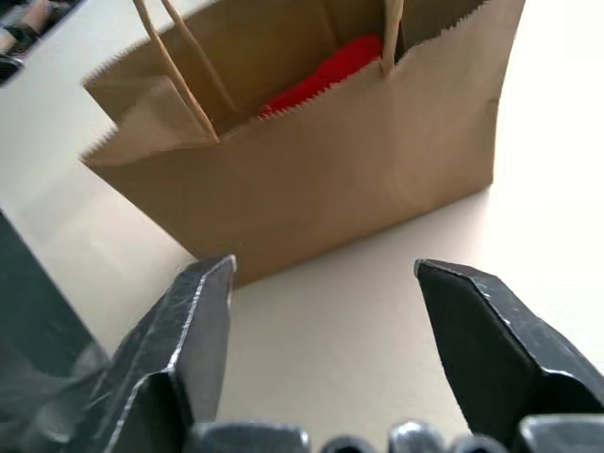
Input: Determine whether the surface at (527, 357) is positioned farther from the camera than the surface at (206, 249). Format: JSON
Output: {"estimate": false}
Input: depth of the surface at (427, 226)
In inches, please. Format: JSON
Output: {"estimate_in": 8}
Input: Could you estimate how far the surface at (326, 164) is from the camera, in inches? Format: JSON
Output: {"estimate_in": 7}
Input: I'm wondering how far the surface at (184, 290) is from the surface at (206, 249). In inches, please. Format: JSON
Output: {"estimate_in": 5}
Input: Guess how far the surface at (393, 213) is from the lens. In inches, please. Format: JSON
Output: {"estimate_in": 8}
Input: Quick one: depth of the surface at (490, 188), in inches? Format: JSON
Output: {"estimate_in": 8}
